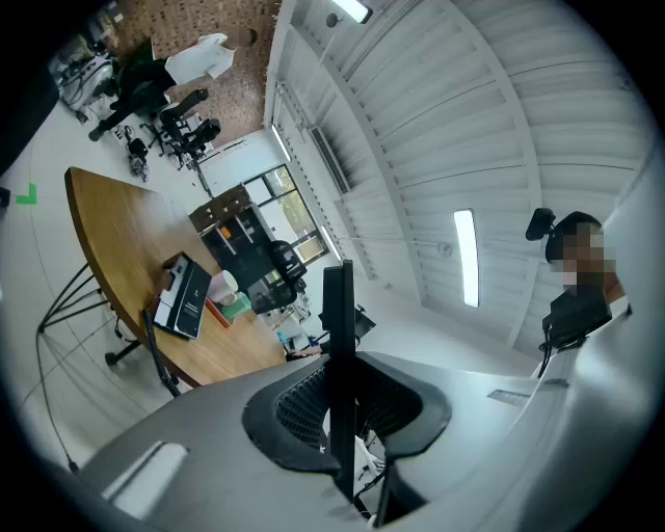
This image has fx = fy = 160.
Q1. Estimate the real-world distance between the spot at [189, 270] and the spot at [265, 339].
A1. Close to 0.55m.

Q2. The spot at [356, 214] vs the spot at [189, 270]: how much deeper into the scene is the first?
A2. Around 2.95m, I think.

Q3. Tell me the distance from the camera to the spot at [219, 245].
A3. It's about 1.85m away.

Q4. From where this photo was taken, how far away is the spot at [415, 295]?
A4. Close to 2.88m.

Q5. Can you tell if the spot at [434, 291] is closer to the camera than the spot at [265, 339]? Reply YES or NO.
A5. NO

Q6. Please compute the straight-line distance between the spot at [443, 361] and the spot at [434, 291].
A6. 1.14m or so.

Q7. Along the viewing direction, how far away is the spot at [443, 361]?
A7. Close to 1.66m.

